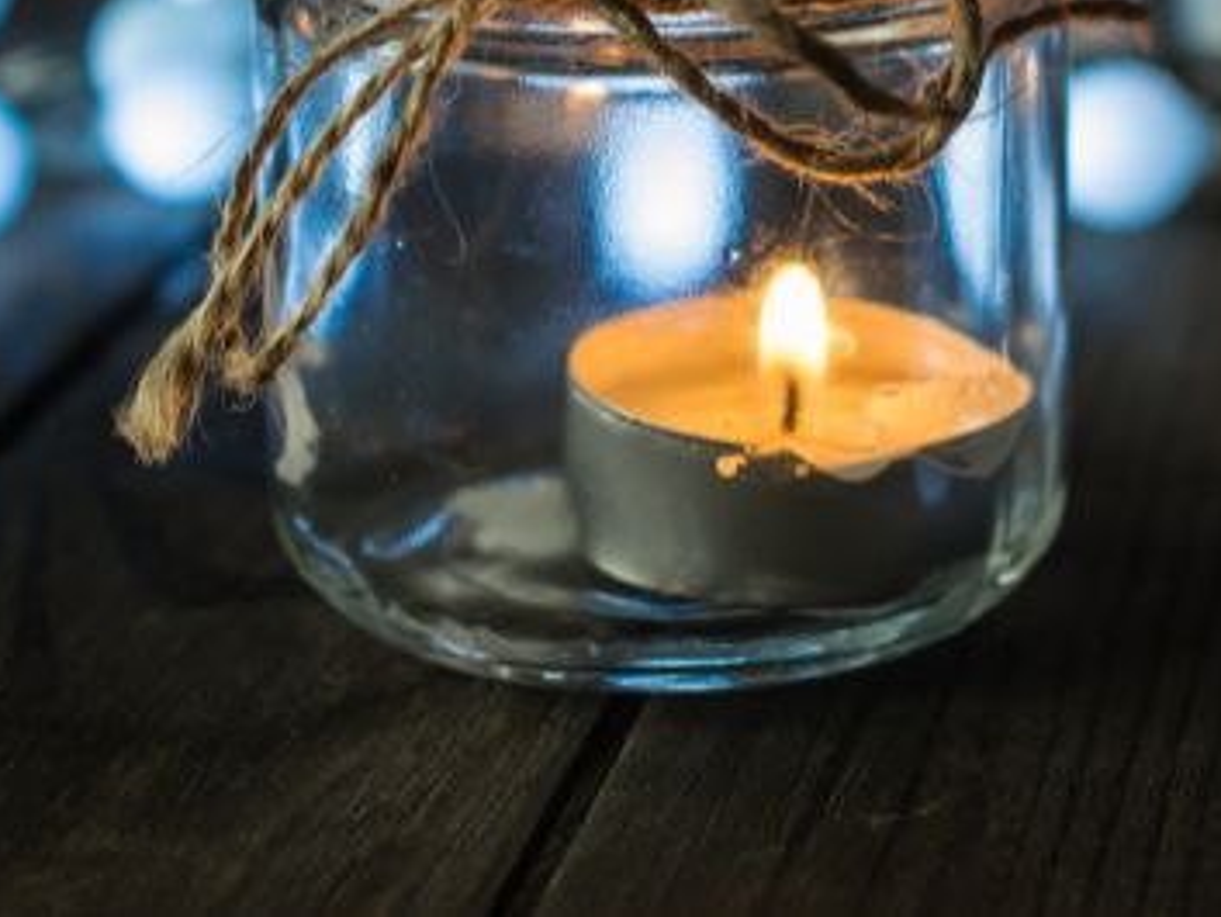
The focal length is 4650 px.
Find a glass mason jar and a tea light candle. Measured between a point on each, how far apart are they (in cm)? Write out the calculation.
Glass mason jar: at (641, 243), depth ~ 39.8 cm
Tea light candle: at (786, 444), depth ~ 39.3 cm
Difference across the image ~ 2.1 cm
Depth difference = 39.8 - 39.3 = 0.5 cm
Straight-line distance = sqrt(difference across the image**2 + depth difference**2) = sqrt(2.1**2 + 0.5**2) = 2.2 cm
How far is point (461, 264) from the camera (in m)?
0.411
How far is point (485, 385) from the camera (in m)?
0.419
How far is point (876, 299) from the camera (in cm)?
40.9
